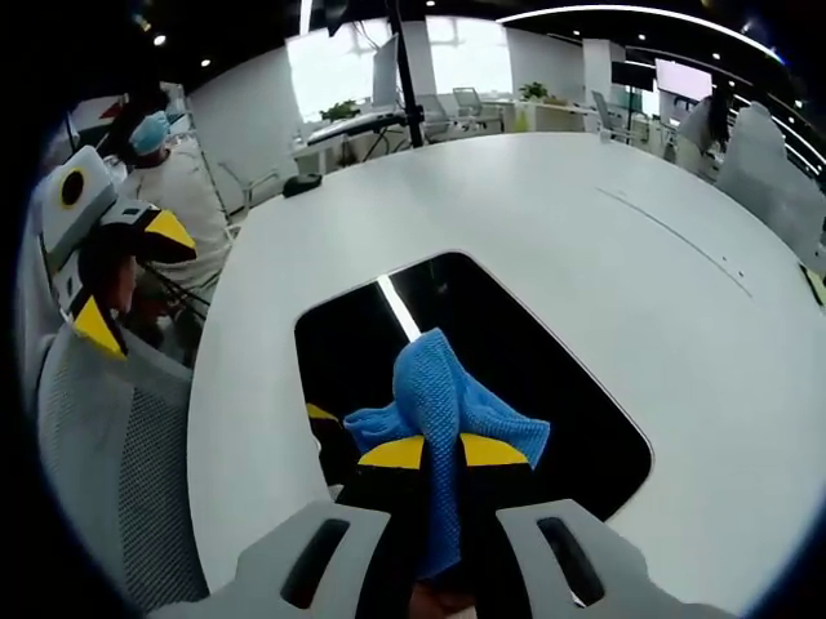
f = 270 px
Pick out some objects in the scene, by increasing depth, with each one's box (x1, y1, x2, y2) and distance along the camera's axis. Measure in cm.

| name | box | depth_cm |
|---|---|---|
| black glossy tablet | [296, 253, 652, 520] | 18.9 |
| black computer mouse | [283, 173, 323, 197] | 50.0 |
| mesh office chair | [218, 161, 280, 217] | 170.5 |
| green potted plant | [321, 99, 360, 121] | 200.0 |
| mesh office chair | [417, 94, 453, 143] | 237.3 |
| white desk | [483, 99, 598, 133] | 264.3 |
| mesh office chair | [453, 88, 505, 132] | 293.8 |

